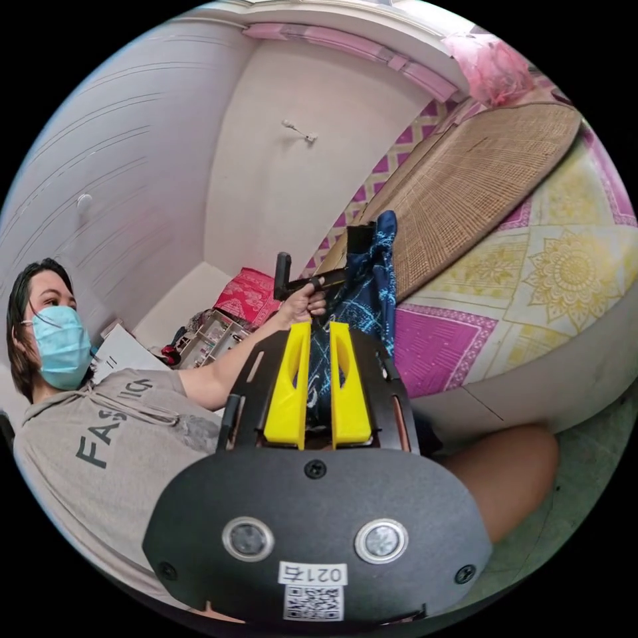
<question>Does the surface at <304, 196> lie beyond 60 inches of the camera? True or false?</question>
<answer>true</answer>
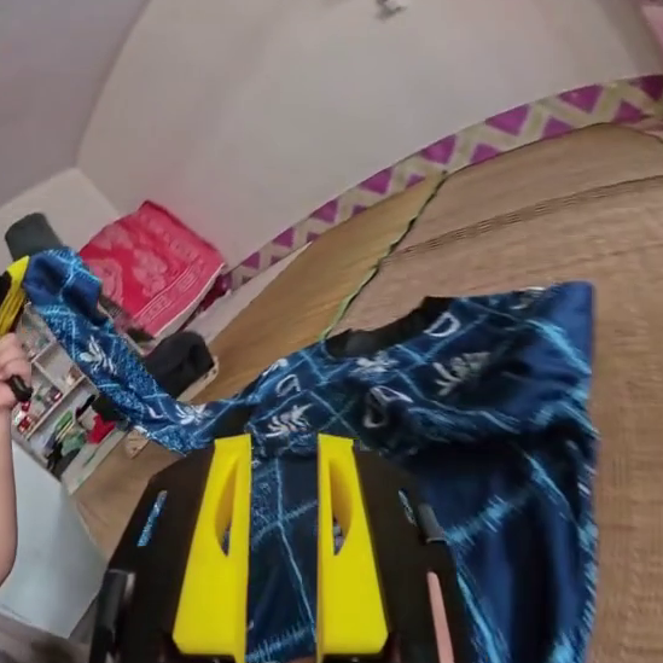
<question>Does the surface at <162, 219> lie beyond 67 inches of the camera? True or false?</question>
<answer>true</answer>
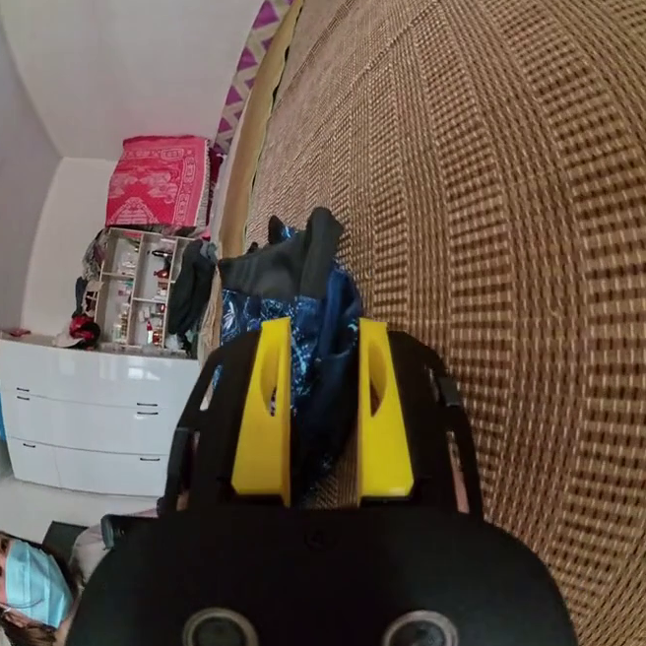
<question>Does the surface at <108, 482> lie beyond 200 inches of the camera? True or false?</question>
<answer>false</answer>
